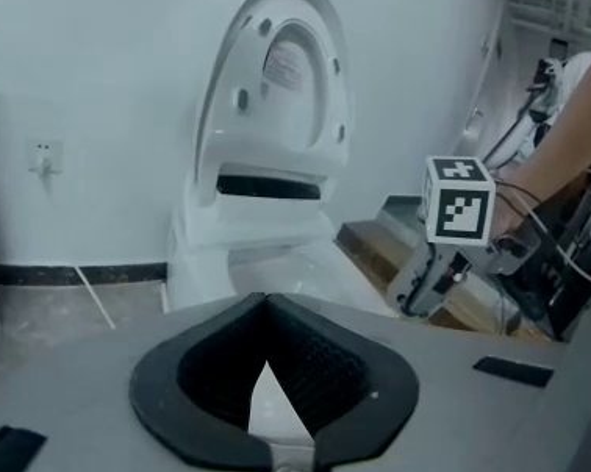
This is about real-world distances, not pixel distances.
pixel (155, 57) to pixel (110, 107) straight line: 0.155 meters.
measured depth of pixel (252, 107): 0.385 meters.
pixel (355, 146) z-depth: 1.001 meters.
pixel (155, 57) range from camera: 0.360 meters.
